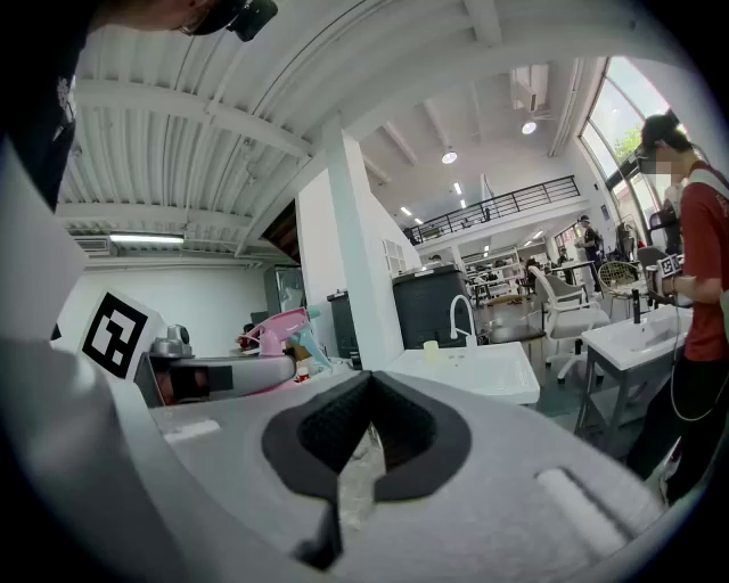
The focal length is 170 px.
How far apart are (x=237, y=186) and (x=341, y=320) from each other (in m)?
2.165

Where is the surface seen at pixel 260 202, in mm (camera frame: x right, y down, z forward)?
(-1546, -1229, 2104)

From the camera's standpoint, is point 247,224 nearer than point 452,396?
No

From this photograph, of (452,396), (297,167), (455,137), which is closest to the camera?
(452,396)

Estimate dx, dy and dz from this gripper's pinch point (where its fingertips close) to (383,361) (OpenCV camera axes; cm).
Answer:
(10.5, 41.5, 92.9)

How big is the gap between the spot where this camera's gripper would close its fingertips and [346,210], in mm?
1198

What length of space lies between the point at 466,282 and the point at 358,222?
35.72 inches

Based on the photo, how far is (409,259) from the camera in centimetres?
375.8

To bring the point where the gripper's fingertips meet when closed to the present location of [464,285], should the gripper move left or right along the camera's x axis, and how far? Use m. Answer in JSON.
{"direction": "right", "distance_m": 0.706}

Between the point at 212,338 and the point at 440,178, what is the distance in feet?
26.941

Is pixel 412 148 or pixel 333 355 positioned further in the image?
pixel 412 148

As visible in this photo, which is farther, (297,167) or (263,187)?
(263,187)

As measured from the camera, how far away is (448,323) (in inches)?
44.56

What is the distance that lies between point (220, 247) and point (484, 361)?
4.769 meters

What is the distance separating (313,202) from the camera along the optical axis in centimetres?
208.1

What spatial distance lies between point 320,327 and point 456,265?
4.712 ft

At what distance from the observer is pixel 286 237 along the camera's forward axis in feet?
9.548

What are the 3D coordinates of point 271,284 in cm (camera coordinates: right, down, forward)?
(-151.7, -5.2, 252.2)

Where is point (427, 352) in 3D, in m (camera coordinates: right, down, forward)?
(0.360, 0.391, 0.970)

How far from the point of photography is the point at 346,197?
1137 millimetres

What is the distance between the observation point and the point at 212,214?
1959mm

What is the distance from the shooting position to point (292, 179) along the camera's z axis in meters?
1.663

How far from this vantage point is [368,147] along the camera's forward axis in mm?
4642

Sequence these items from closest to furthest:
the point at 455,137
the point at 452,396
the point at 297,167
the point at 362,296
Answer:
the point at 452,396
the point at 362,296
the point at 297,167
the point at 455,137

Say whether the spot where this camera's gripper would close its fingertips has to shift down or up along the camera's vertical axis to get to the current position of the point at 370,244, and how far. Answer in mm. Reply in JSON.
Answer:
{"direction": "up", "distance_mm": 342}

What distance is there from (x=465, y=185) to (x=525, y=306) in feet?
19.574

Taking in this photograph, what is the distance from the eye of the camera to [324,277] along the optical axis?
1.995 meters
